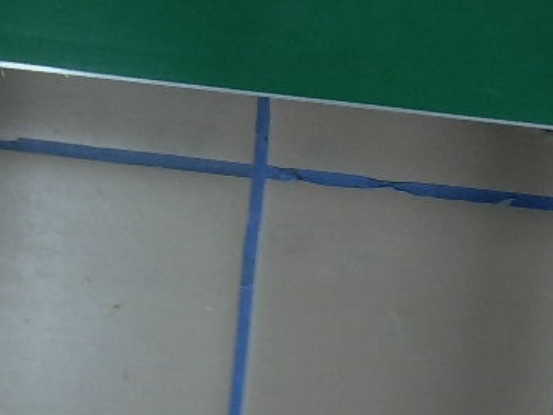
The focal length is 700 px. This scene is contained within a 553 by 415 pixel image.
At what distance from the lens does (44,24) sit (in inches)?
17.19

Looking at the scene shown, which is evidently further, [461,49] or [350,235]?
[350,235]

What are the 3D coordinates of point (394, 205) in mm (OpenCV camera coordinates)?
(86, -2, 506)

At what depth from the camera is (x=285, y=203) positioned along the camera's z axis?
0.51 meters

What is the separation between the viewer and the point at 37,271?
1.728ft

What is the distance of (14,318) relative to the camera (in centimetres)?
53.1

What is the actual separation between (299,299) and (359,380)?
7.7cm

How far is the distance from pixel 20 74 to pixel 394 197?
0.28 m

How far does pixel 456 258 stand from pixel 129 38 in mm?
272

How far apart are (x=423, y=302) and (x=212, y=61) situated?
23.1cm

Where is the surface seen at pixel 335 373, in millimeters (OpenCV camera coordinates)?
(44, 124, 520)

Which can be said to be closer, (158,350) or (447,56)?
(447,56)

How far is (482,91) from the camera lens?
16.68 inches

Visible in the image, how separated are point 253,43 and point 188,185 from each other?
129mm

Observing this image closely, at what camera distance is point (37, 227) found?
523 millimetres

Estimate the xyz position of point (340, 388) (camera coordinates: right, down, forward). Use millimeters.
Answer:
(48, 136, 521)

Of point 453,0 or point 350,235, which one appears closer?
point 453,0

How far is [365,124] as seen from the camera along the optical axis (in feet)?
1.65

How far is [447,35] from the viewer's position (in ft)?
1.39

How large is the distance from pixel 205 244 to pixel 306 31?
0.579 feet

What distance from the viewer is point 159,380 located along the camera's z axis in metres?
0.53
